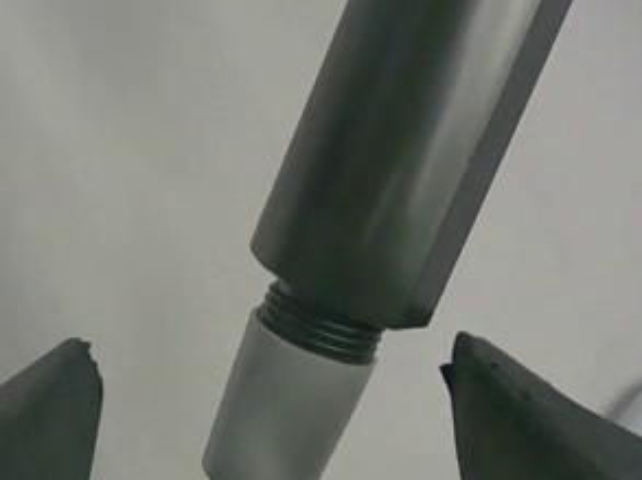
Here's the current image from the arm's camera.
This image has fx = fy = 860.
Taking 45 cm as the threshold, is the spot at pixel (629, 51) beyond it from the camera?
Yes.

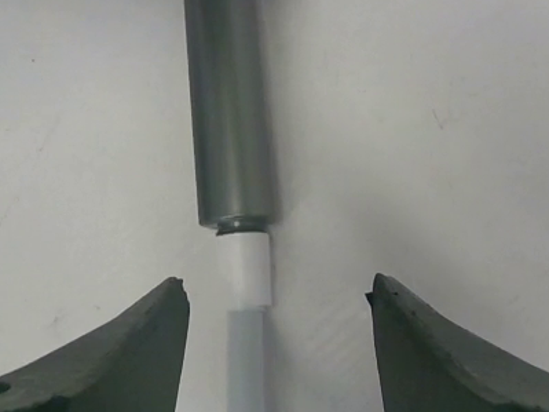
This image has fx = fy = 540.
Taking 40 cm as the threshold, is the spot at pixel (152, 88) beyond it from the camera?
No.

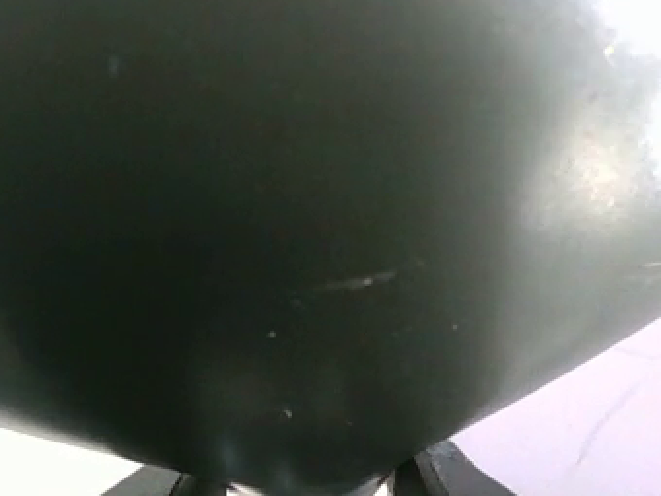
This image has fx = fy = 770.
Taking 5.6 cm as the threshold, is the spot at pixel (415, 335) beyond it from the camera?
Yes.

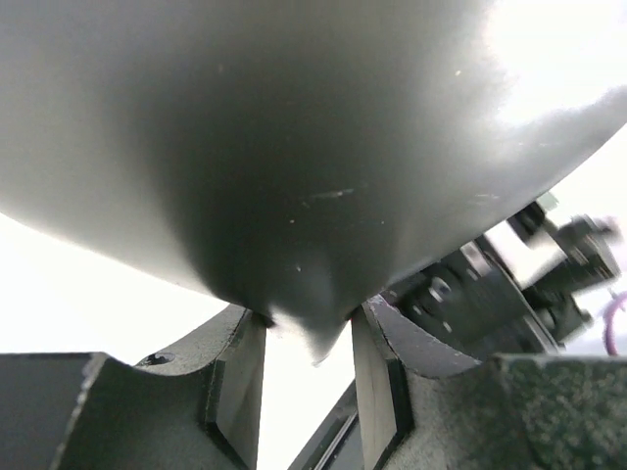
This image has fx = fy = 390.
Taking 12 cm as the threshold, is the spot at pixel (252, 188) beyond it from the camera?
No.

